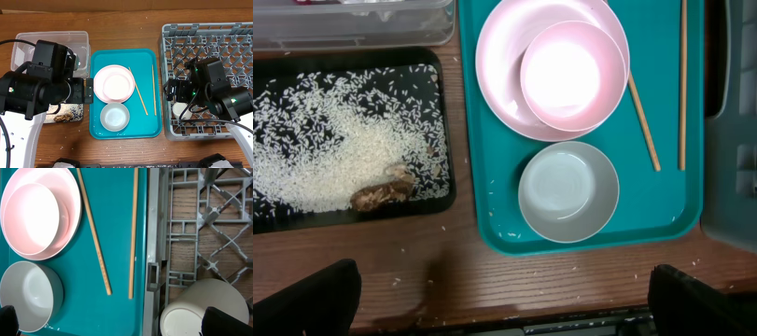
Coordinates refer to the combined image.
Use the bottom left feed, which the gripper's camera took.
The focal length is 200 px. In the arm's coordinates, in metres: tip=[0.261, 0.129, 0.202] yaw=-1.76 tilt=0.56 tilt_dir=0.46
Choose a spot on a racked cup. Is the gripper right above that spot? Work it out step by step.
Racked cup: pixel (189, 324)
Going straight down, the gripper lands at: (147, 281)
Offset right in the image ≈ 0.040 m
Offset up in the image ≈ -0.036 m
Image right, in the arm's axes = (cos(yaw), sin(yaw)) = (cos(-1.76), sin(-1.76)) = (-0.188, -0.982)
Image up, in the arm's axes = (-sin(yaw), cos(yaw)) = (0.982, -0.188)
Move = offset right × image right + offset up × image up = 0.040 × (-0.188, -0.982) + (-0.036) × (0.982, -0.188) = (-0.043, -0.033) m
Target = tip + move = (0.261, 0.129) + (-0.043, -0.033) = (0.218, 0.096) m
Distance to move = √((-0.043)² + (-0.033)²) = 0.054 m
Lined up (within 0.02 m)? 0.054 ≥ 0.02, so no
